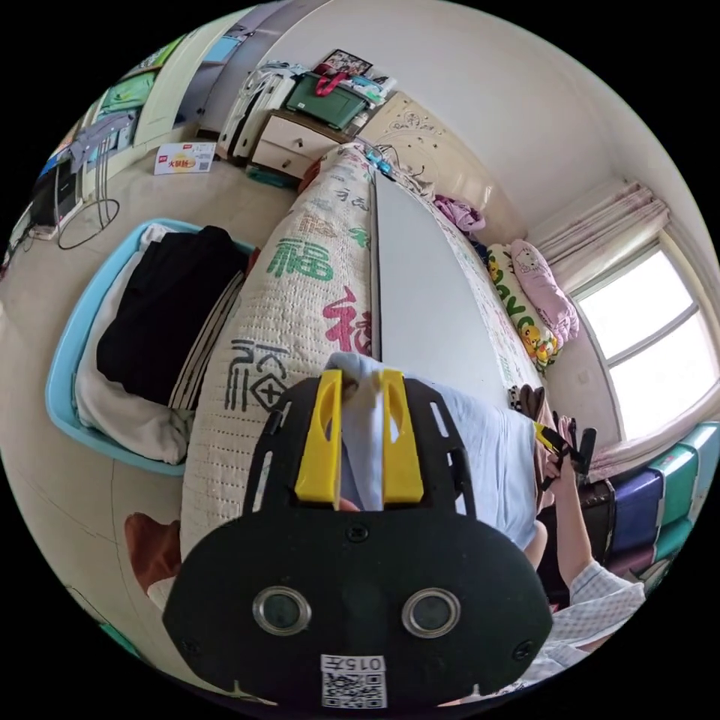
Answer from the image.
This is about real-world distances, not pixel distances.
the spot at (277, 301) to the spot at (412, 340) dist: 184 mm
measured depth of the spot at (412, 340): 292 mm
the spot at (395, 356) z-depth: 255 mm
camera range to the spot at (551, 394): 1247 mm
